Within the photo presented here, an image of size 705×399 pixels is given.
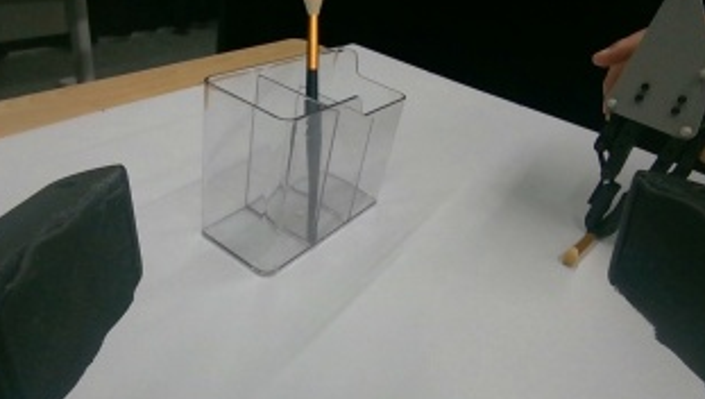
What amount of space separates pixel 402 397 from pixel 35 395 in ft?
0.65

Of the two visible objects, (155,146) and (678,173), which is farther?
(155,146)

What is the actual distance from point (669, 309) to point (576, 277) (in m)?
0.30

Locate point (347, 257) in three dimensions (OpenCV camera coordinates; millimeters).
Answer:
(-3, 38, 320)

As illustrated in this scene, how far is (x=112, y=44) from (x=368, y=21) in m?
1.77

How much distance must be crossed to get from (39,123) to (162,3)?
244.4 centimetres

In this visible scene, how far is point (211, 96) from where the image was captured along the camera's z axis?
0.25 m

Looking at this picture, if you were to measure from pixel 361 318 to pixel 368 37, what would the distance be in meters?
0.97

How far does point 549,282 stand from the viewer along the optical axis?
33.9cm

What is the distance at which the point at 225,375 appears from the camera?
0.755 feet

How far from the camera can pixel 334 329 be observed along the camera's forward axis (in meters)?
0.27

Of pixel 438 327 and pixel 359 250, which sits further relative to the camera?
pixel 359 250

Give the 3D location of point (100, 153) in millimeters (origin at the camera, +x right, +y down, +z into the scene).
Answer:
(-191, -35, 367)

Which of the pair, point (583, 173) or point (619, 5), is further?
point (619, 5)

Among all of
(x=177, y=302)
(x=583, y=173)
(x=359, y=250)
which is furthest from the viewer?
(x=583, y=173)

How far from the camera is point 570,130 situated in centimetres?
59.7

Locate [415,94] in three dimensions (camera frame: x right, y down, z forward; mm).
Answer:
(77, -128, 604)

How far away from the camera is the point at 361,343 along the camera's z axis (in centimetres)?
26.2

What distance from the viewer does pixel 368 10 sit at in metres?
1.12

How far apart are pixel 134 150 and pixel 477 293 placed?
0.28m

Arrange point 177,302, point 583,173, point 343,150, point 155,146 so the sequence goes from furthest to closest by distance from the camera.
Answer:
point 583,173
point 155,146
point 343,150
point 177,302

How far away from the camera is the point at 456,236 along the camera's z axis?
36.3cm

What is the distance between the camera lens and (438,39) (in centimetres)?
99.8
